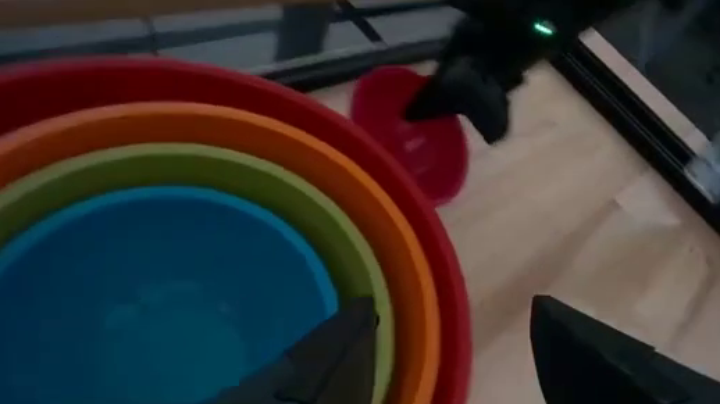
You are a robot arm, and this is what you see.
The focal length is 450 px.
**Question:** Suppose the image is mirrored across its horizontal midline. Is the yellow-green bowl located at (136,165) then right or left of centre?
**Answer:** Left

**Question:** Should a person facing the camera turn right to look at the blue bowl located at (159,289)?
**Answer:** Yes

